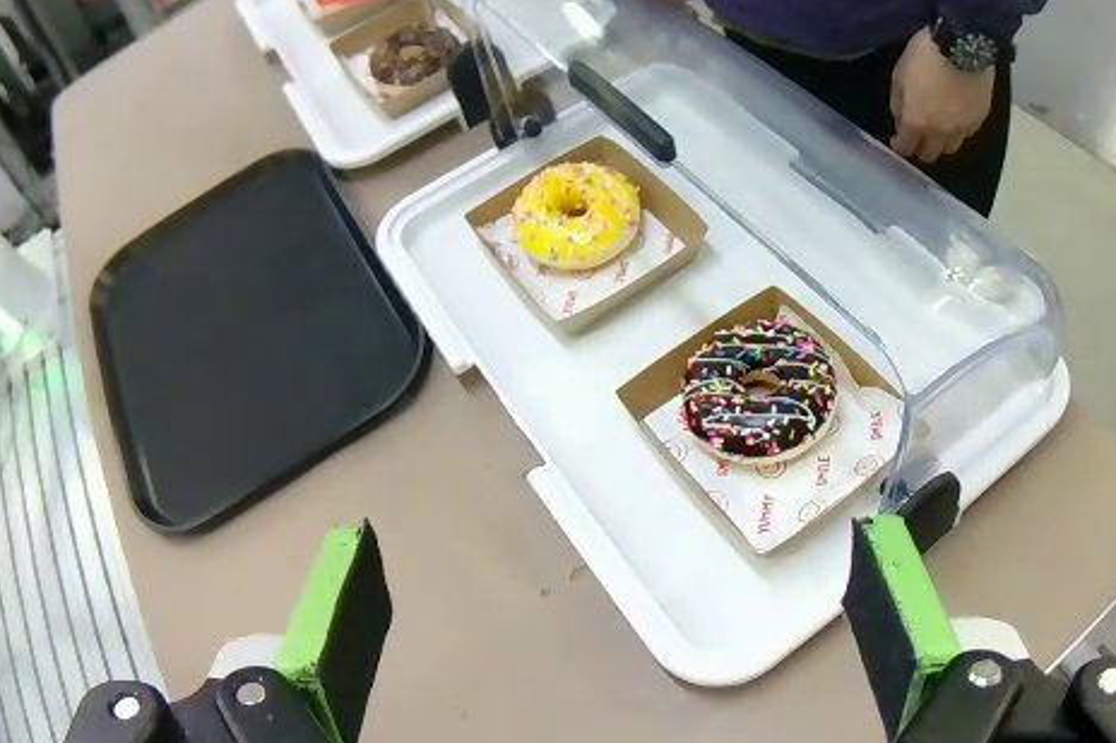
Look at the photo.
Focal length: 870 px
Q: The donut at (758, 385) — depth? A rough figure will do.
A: 52 centimetres
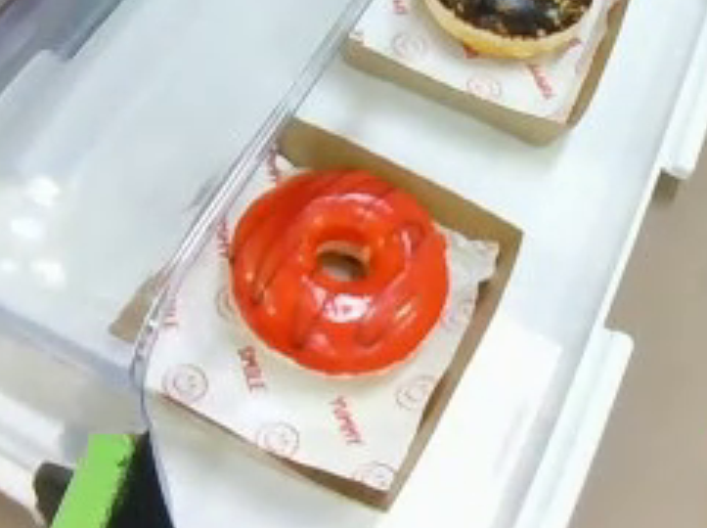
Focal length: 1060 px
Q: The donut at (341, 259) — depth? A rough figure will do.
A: 44 centimetres
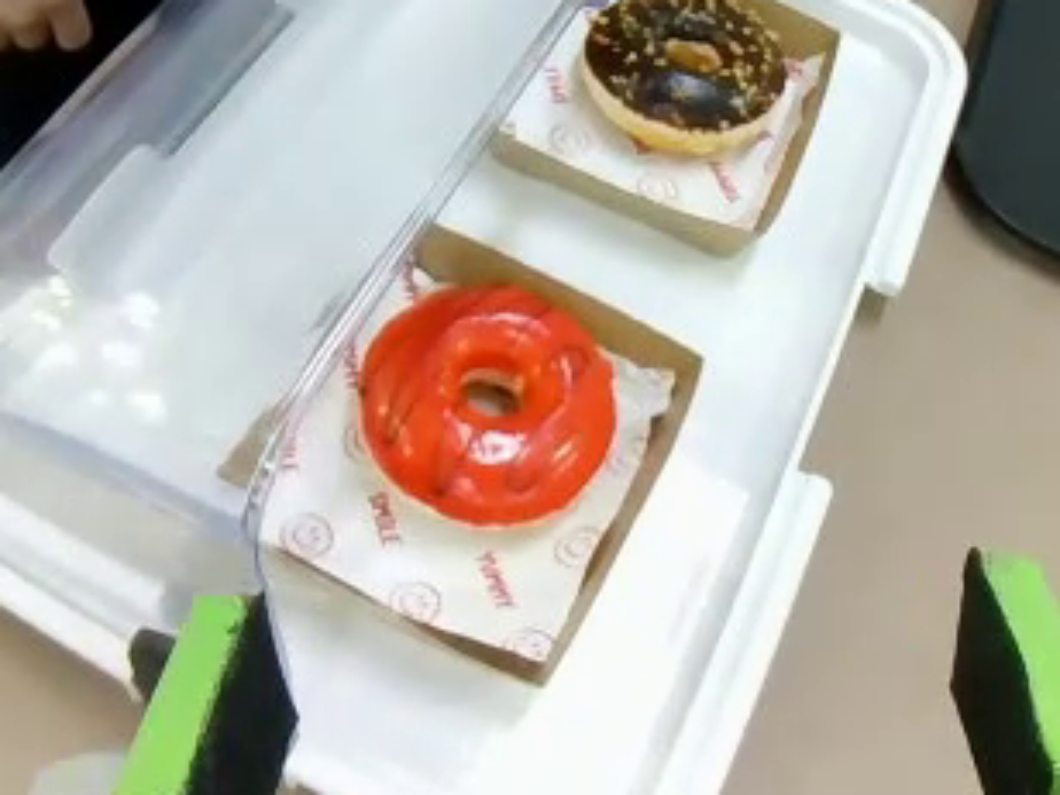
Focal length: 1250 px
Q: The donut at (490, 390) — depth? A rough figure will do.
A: 44 centimetres
